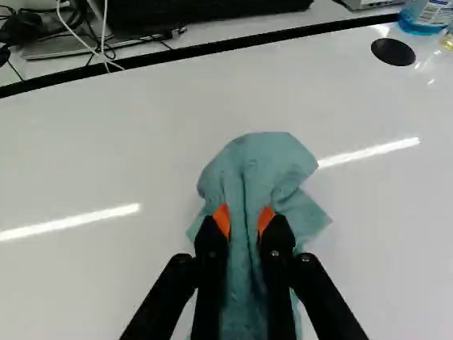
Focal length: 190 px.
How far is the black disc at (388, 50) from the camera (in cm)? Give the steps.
Real span ~ 9.2 cm
Endpoints: (372, 45), (415, 59)
Span in pixels = sqrt((415 - 372)**2 + (59 - 45)**2) = 45 px
Depth = focal length * real span / span in pixels = 190 * 9.2 / 45 = 38.8 cm
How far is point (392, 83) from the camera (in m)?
0.356
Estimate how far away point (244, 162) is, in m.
0.151
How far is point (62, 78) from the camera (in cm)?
36.5
